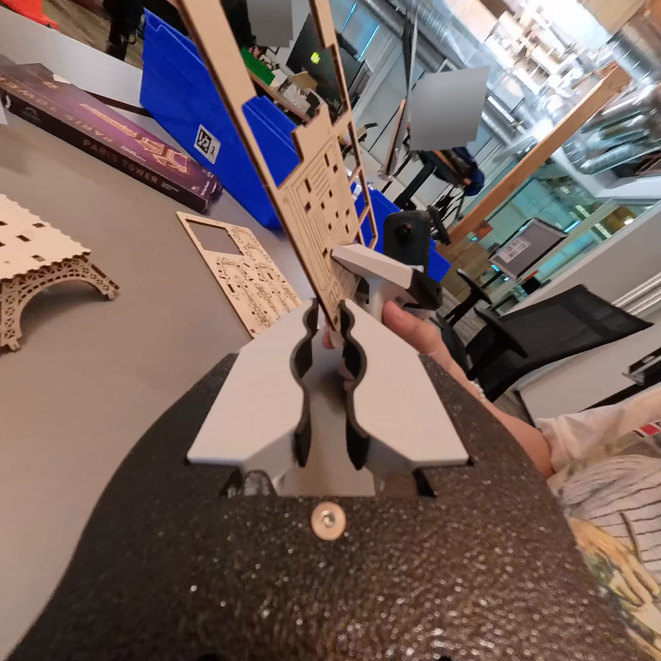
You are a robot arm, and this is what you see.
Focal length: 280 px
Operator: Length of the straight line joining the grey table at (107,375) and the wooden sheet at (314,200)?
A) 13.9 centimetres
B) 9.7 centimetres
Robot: A)
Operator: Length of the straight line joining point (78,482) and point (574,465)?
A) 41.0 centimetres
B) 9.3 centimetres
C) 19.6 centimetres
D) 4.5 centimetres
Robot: A)
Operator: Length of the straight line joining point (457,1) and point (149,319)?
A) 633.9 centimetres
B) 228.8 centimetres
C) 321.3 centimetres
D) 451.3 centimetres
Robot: A)
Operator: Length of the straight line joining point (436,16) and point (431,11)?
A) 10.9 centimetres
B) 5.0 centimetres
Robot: A)
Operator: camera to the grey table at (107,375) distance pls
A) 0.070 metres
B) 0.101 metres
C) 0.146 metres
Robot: C)
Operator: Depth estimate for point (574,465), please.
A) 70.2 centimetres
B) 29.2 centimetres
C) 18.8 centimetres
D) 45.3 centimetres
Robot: B)
